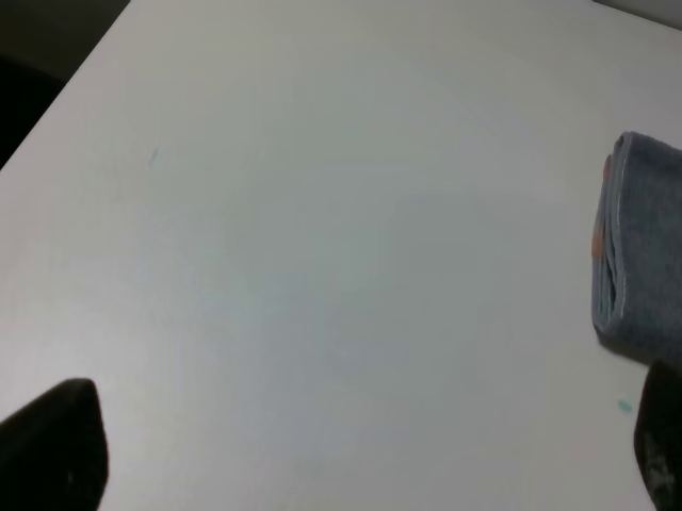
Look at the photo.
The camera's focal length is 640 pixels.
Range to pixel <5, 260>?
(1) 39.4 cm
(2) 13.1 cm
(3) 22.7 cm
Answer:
(1)
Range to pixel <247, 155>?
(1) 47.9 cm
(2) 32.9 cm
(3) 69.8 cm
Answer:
(1)
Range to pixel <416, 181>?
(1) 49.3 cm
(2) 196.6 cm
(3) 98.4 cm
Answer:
(1)
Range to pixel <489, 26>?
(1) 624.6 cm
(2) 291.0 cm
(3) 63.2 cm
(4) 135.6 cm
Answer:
(3)
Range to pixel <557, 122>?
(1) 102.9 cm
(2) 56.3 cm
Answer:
(2)
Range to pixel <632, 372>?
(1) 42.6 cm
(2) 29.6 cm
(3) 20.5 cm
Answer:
(1)
